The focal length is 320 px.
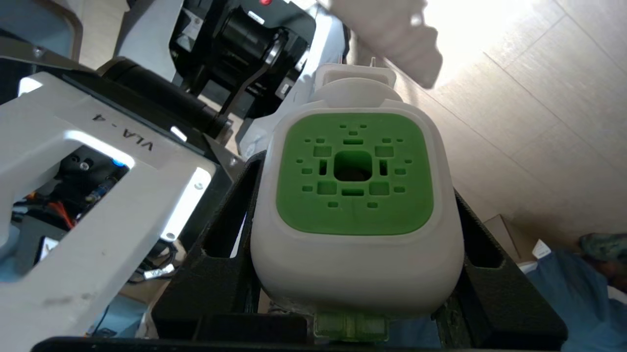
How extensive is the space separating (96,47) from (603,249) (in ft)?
7.039

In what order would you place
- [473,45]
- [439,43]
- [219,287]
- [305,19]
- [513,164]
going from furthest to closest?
[513,164]
[473,45]
[305,19]
[439,43]
[219,287]

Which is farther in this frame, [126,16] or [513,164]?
[513,164]

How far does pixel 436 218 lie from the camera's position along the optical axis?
74 mm

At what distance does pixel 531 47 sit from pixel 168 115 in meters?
1.015

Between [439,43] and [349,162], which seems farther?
[439,43]

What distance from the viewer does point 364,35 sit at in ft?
0.889

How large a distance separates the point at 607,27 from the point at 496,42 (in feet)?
0.900

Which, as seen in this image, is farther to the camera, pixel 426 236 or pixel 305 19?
pixel 305 19

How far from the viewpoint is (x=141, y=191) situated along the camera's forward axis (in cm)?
27.6

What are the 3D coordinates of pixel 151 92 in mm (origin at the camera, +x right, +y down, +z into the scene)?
(-208, -109, 399)

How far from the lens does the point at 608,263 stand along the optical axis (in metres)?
1.381

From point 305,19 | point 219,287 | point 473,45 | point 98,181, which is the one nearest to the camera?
point 219,287

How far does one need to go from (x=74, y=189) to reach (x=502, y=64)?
3.583 ft

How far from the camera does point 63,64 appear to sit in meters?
0.321

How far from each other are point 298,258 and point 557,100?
1.237 meters

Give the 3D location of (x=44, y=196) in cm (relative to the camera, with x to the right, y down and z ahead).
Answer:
(-31.1, 2.2, 35.9)

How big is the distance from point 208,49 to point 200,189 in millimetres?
605

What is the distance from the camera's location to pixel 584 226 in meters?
1.327

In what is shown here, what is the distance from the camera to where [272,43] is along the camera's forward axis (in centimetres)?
80.5

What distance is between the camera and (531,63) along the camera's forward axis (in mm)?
939

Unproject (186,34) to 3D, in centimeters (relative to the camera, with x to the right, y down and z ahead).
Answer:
(-33.1, -36.8, 80.8)

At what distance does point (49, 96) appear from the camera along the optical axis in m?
0.286
